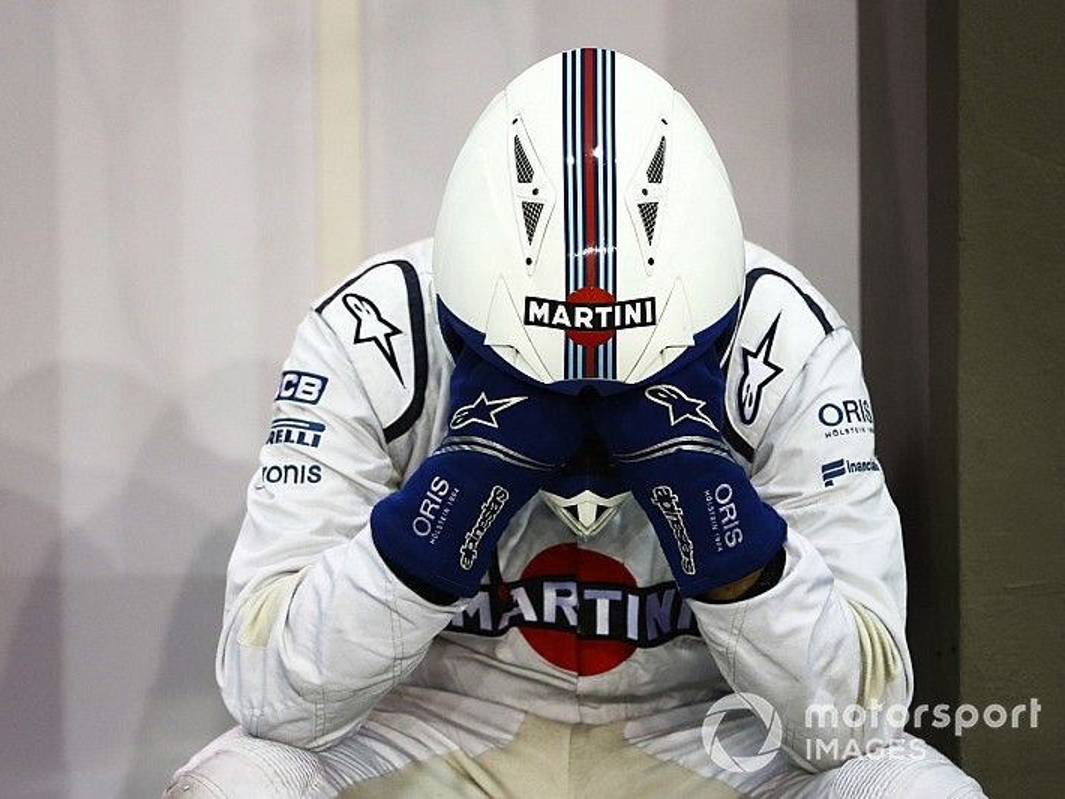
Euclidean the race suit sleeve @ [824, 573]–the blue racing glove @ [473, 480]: 0.3 m
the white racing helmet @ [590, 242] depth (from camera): 1.8 m
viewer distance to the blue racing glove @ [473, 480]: 1.8 m
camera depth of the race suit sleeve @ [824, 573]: 1.9 m
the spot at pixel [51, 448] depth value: 2.5 m
